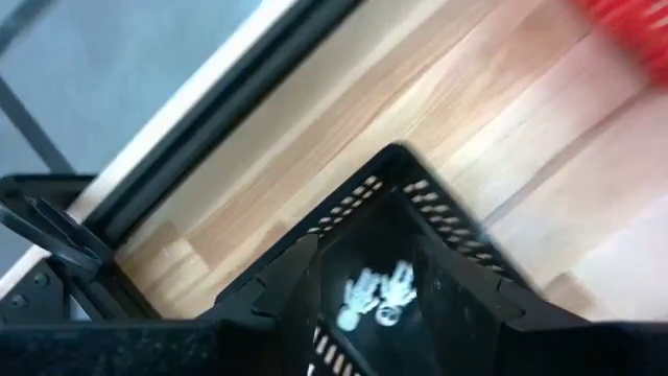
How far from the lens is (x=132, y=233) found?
213 mm

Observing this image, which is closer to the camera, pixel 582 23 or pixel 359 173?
pixel 359 173

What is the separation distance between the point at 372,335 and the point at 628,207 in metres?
0.154

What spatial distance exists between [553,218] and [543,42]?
0.095 m

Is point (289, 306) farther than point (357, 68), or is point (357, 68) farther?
point (357, 68)

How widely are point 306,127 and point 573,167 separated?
14.8cm

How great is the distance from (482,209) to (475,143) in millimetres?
37

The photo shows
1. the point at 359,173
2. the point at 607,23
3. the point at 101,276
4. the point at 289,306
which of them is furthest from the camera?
the point at 101,276

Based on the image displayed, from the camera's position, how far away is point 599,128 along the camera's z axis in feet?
0.581

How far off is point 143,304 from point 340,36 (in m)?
0.202

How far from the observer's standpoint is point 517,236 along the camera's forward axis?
18.5 centimetres

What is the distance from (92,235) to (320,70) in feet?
0.528

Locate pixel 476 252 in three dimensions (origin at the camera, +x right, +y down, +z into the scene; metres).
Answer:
(0.062, 0.027, 0.150)

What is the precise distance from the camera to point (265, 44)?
0.586 ft

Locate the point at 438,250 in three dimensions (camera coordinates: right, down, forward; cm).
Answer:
(2.8, 1.6, 9.3)

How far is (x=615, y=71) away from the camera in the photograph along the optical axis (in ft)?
0.573

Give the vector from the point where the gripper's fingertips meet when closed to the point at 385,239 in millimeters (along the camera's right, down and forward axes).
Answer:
(17, 8, 82)

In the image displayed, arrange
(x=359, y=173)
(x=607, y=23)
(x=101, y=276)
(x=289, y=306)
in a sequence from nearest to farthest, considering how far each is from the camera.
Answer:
(x=289, y=306), (x=359, y=173), (x=607, y=23), (x=101, y=276)

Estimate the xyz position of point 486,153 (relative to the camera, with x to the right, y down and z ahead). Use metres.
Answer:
(0.082, -0.021, 0.185)

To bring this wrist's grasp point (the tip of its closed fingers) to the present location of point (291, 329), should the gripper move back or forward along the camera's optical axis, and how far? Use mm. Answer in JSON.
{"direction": "back", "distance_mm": 44}

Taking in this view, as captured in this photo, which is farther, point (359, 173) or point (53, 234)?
point (53, 234)

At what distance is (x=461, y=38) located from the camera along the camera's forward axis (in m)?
0.184

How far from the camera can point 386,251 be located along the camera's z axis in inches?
7.54

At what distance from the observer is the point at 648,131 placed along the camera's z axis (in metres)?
0.174

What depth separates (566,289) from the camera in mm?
183

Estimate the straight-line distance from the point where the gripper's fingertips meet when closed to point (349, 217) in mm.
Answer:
82

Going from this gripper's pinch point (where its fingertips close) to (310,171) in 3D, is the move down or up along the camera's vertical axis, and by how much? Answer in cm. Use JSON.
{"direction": "up", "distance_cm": 3.0}
